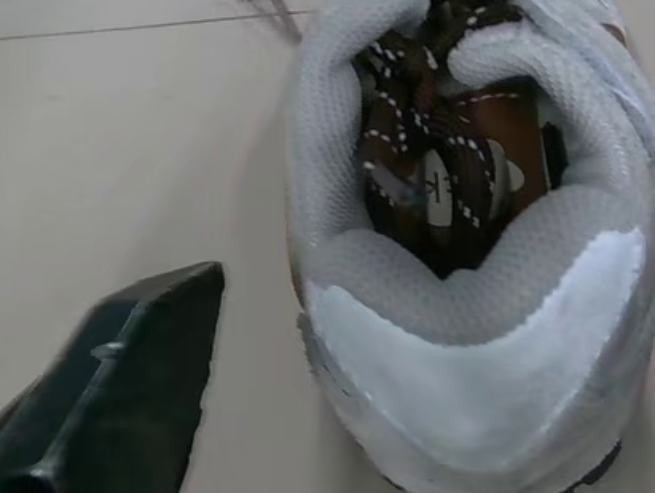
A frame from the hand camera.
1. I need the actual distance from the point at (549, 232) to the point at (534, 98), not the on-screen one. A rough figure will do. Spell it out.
three centimetres
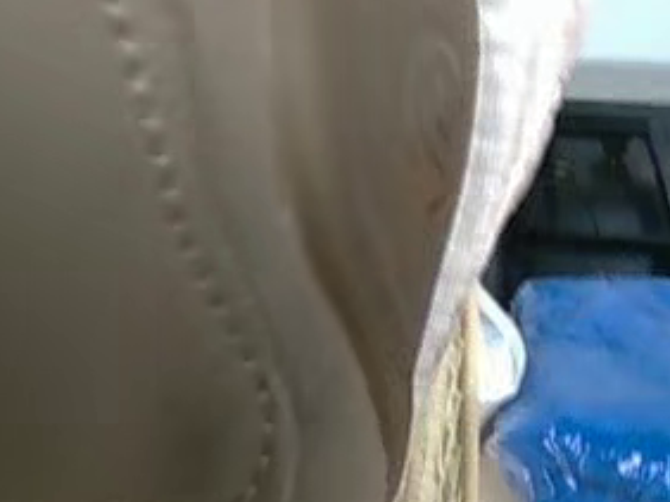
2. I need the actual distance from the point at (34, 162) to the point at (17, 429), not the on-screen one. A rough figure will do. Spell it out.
two centimetres
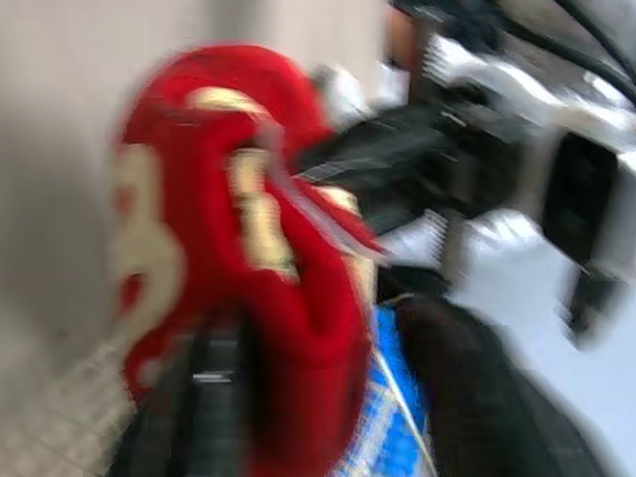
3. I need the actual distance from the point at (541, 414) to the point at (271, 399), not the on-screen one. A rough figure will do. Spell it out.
four centimetres
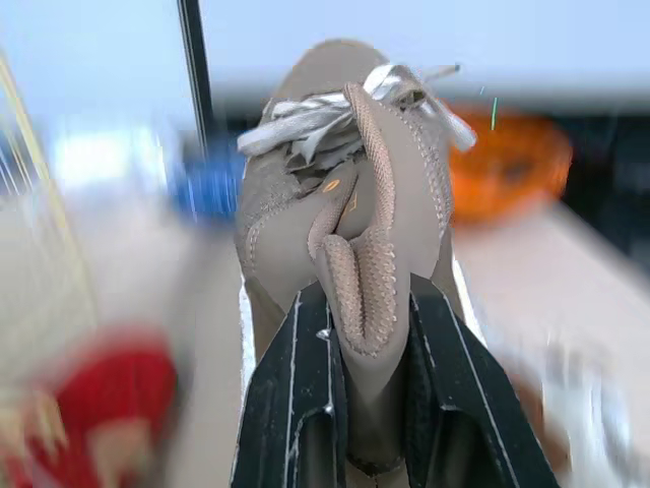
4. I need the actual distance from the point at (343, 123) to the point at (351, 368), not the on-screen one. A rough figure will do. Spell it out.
ten centimetres
